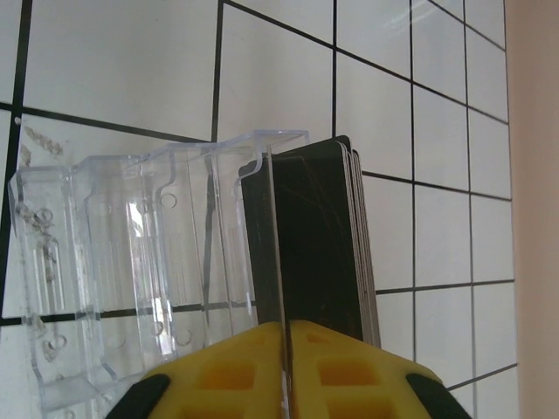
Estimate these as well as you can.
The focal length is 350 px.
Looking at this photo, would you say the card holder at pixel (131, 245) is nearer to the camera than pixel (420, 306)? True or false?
true
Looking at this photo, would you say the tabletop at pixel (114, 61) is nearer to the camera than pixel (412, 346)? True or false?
true
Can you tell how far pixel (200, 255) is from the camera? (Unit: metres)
around 0.205 metres
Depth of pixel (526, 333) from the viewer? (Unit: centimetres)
around 41.8 centimetres
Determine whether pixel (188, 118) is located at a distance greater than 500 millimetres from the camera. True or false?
false
